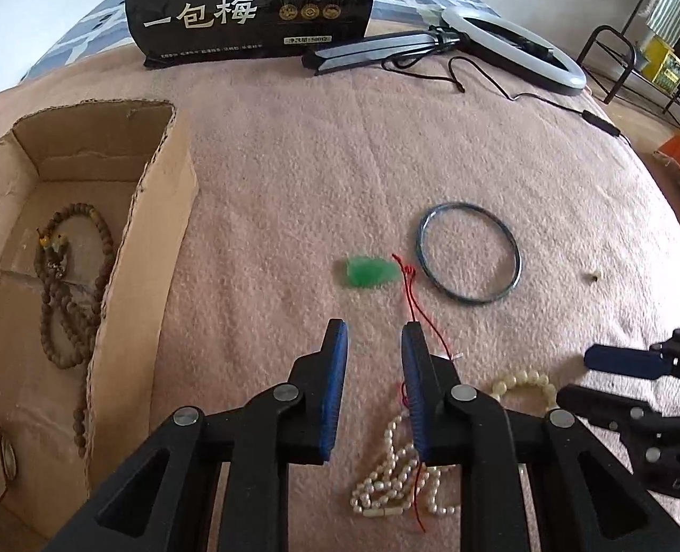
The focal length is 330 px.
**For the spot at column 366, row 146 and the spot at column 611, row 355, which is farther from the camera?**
The spot at column 366, row 146.

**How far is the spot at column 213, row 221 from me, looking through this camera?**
7.0 in.

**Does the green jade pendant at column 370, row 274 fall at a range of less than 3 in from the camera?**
No.

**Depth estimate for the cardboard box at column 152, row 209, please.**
4.7 in.

